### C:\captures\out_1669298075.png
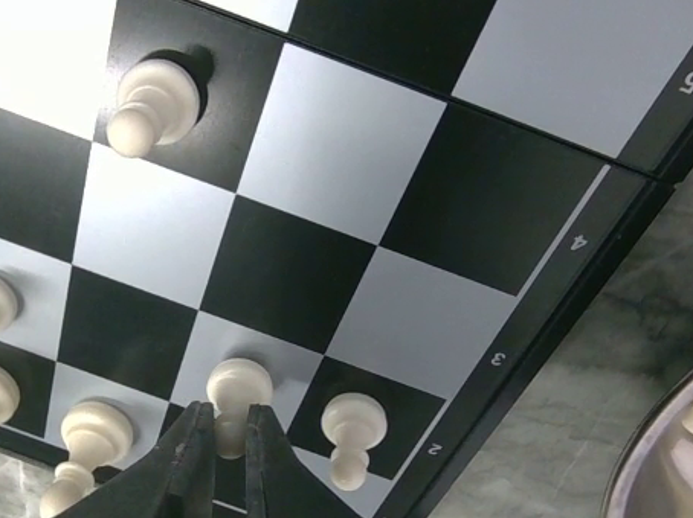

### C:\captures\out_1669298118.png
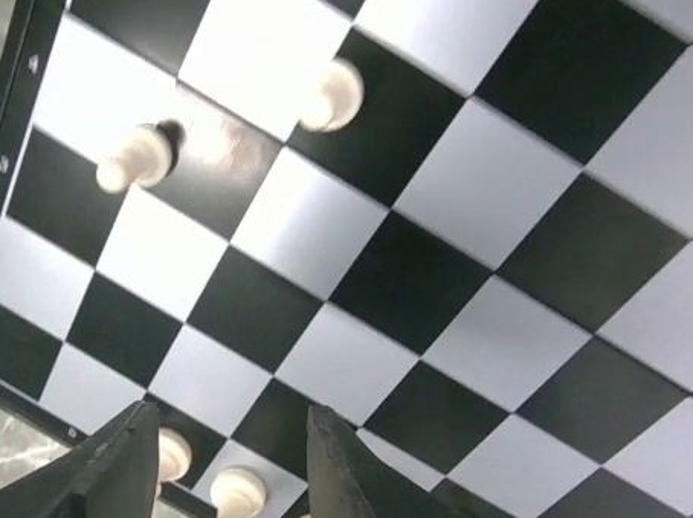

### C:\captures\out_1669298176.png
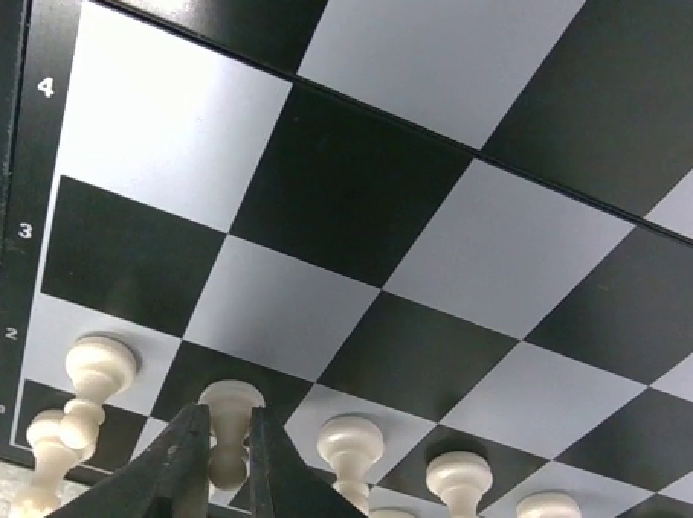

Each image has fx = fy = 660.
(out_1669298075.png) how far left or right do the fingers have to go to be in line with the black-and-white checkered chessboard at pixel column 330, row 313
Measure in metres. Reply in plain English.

For the black-and-white checkered chessboard at pixel column 330, row 313: 0.023 meters right.

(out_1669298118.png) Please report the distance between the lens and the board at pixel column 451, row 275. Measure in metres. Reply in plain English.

0.174 meters from the camera.

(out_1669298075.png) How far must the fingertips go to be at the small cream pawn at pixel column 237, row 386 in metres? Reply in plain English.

About 0.011 meters from the small cream pawn at pixel column 237, row 386.

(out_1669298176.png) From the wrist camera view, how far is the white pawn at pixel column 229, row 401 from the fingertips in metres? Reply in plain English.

Roughly 0.003 meters.

